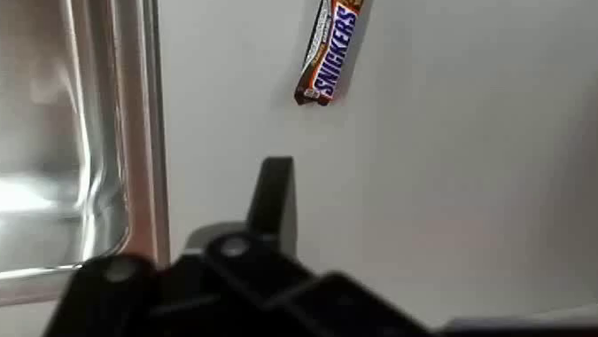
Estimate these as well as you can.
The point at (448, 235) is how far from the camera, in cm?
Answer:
About 67.5 cm.
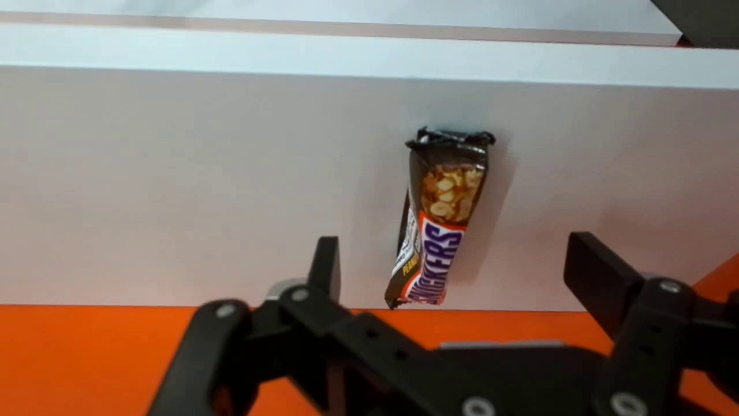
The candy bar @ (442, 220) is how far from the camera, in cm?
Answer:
About 17.7 cm.
